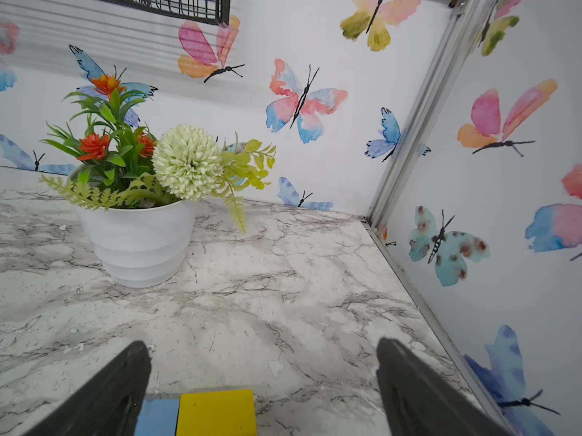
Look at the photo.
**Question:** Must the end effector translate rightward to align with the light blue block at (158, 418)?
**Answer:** No

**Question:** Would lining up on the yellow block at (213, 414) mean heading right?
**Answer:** No

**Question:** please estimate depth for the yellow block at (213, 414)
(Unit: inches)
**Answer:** 7.6 inches

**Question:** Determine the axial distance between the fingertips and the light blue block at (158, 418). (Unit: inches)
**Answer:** 1.5 inches

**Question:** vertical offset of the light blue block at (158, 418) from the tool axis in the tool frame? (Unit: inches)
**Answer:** 4.8 inches down

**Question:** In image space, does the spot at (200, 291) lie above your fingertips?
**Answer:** Yes

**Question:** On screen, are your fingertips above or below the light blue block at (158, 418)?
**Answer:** Above

